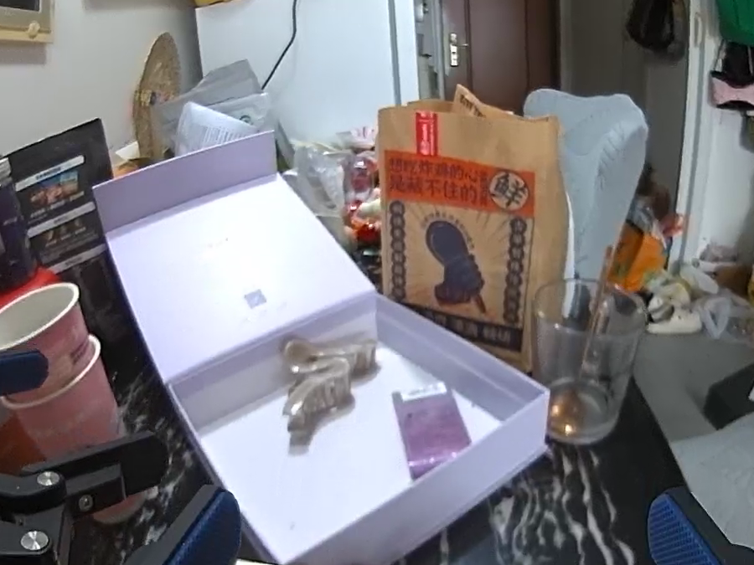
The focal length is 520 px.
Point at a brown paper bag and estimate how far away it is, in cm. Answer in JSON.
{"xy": [472, 178], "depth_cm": 40.5}
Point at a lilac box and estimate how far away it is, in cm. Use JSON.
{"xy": [225, 265], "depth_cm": 47.7}
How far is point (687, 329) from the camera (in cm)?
182.8
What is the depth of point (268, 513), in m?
0.348
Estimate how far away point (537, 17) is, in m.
3.366
